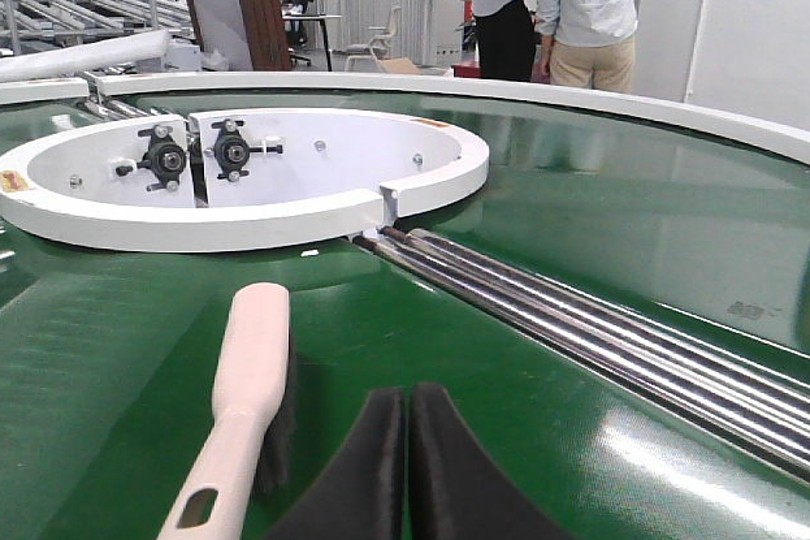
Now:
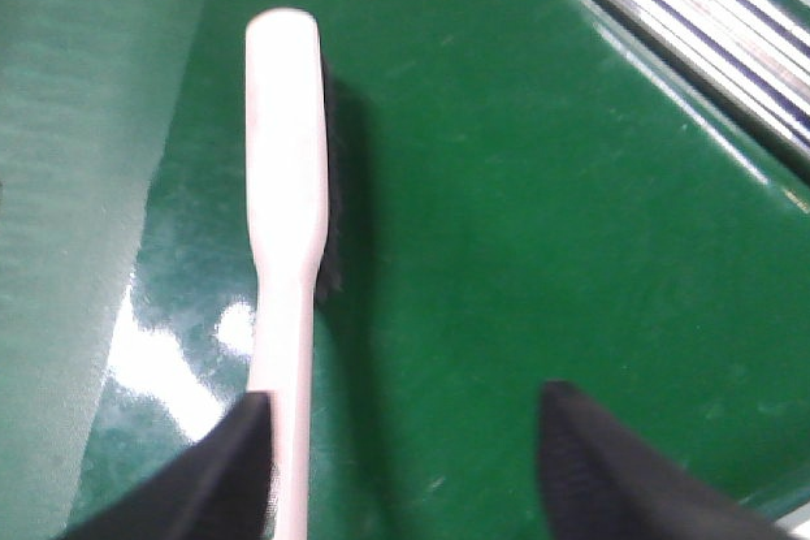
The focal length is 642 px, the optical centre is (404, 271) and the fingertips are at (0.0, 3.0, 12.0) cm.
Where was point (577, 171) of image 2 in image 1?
[502, 407]
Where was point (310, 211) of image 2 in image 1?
[268, 378]
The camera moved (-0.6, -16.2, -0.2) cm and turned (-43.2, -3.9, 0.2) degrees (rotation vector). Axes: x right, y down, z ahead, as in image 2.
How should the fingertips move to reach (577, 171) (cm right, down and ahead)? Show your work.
Same point in image 1: (502, 407)
Lens distortion: small
Corrected for the turn = (502, 407) rotated by (43.2, 3.9, -0.2) degrees = (567, -121)
Parallax in y = -121 - 171 = -292 px
Pixels from centre = -121 - 271 = -392 px
Depth = (focal length × move down - pixels from centre × move ahead) / parallax = (642 × (-16.2) - (-392) × (-0.2)) / (-292) = (-10400.4 - 78.4) / (-292) = -10478.8 / (-292) = 35.9 cm
Right of the camera = (x - centre x) × depth / focal length = (577 - 404) × 35.9 / 642 = 9.7 cm
Down from the camera = (y - centre y) × depth / focal length = (171 - 271) × 35.9 / 642 = -5.6 cm
From the fingertips = (right, down, depth) - fingertips = (9.7, -5.6, 35.9) - (0.0, 3.0, 12.0) = (9.7, -8.6, 23.9) cm
Between the fingers? no
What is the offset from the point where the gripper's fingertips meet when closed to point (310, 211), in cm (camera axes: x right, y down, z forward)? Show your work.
Same point in image 1: (268, 378)
Lens distortion: small
Corrected for the turn = (268, 378) rotated by (43.2, 3.9, -0.2) degrees = (294, -155)
Parallax in y = -155 - 211 = -366 px
Pixels from centre = -155 - 271 = -426 px
Depth = (focal length × move down - pixels from centre × move ahead) / parallax = (642 × (-16.2) - (-426) × (-0.2)) / (-366) = (-10400.4 - 85.2) / (-366) = -10485.6 / (-366) = 28.6 cm
Right of the camera = (x - centre x) × depth / focal length = (310 - 404) × 28.6 / 642 = -4.2 cm
Down from the camera = (y - centre y) × depth / focal length = (211 - 271) × 28.6 / 642 = -2.7 cm
From the fingertips = (right, down, depth) - fingertips = (-4.2, -2.7, 28.6) - (0.0, 3.0, 12.0) = (-4.2, -5.7, 16.6) cm
Between the fingers? no
